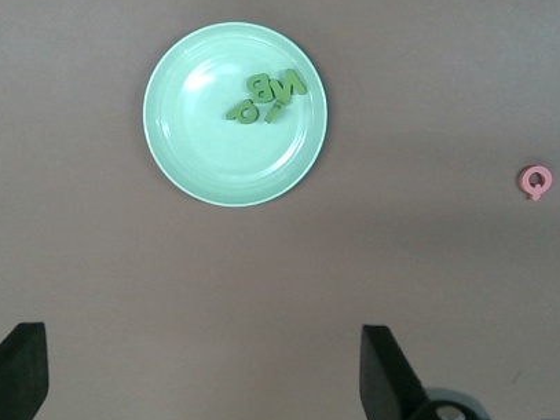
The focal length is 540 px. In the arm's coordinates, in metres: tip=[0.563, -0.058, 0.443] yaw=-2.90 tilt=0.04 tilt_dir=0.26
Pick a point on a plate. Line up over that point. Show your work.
Plate: at (227, 161)
Where the gripper would land: (243, 173)
Offset right in the image ≈ -0.018 m
Offset up in the image ≈ 0.014 m
Image right, in the arm's axes = (cos(yaw), sin(yaw)) = (cos(-2.90), sin(-2.90)) = (-0.971, -0.239)
Image up, in the arm's axes = (-sin(yaw), cos(yaw)) = (0.239, -0.971)
Move = offset right × image right + offset up × image up = -0.018 × (-0.971, -0.239) + 0.014 × (0.239, -0.971) = (0.021, -0.009) m
Target = tip + move = (0.563, -0.058) + (0.021, -0.009) = (0.584, -0.067) m
Length of the move = √(0.021² + (-0.009)²) = 0.023 m
Lined up already (within 0.02 m)? 0.023 ≥ 0.02, so no
